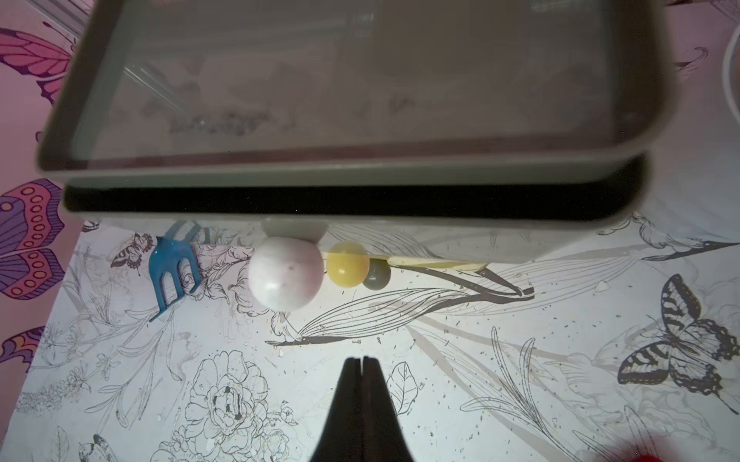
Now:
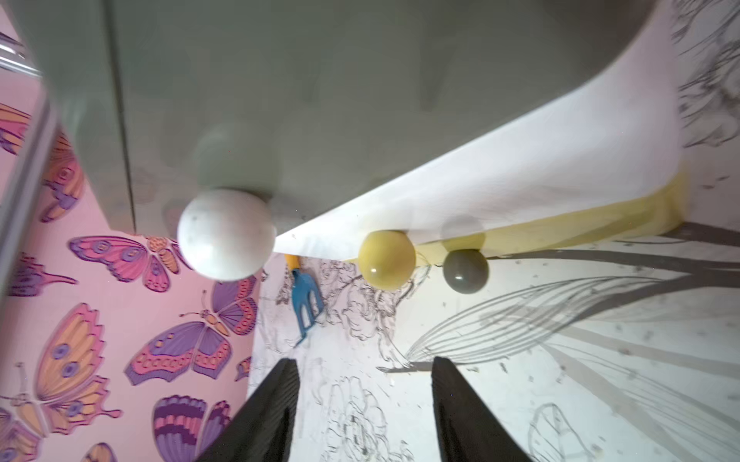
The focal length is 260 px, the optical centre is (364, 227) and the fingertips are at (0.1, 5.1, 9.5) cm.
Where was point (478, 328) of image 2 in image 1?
[366, 312]
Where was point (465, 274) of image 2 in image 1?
[377, 277]
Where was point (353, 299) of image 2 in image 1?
[246, 276]
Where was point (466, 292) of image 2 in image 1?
[373, 288]
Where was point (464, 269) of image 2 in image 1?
[377, 273]
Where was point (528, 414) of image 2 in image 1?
[389, 369]
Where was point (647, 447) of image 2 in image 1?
[445, 380]
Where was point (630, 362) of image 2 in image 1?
[447, 336]
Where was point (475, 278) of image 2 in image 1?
[382, 280]
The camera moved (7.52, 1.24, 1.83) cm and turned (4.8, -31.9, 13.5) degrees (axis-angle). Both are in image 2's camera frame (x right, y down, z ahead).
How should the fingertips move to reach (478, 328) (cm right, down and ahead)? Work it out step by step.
In image 1: (366, 312)
Lens distortion: small
Without the rotation = (366, 312) rotated by (-4.8, 31.9, -13.5) degrees = (561, 335)
Shift in x = 561 - 478 = 83 px
Pixels from centre = 561 - 364 = 197 px
Depth = (focal length · move right - pixels from centre · move ahead) / shift = (260 · 7.52 - 197 · 1.83) / 83 = (1955.2 - 360.51) / 83 = 1594.69 / 83 = 19.2 cm
Right of the camera ≈ 8.5 cm
Down from the camera ≈ 7.0 cm
From the fingertips = (right, down, depth) - fingertips = (8.5, 7.0, 19.2) - (0.1, 5.1, 9.5) = (8.4, 1.9, 9.7) cm
Between the fingers? no
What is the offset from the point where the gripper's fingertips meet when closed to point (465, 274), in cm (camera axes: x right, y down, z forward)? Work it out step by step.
In image 1: (377, 277)
Lens distortion: small
Without the rotation = (377, 277) rotated by (-4.8, 31.9, -13.5) degrees = (564, 289)
Shift in x = 564 - 465 = 99 px
Pixels from centre = 564 - 364 = 200 px
Depth = (focal length · move right - pixels from centre · move ahead) / shift = (260 · 7.52 - 200 · 1.83) / 99 = (1955.2 - 366) / 99 = 1589.2 / 99 = 16.1 cm
Right of the camera ≈ 6.3 cm
Down from the camera ≈ 2.7 cm
From the fingertips = (right, down, depth) - fingertips = (6.3, 2.7, 16.1) - (0.1, 5.1, 9.5) = (6.2, -2.4, 6.6) cm
Between the fingers? no
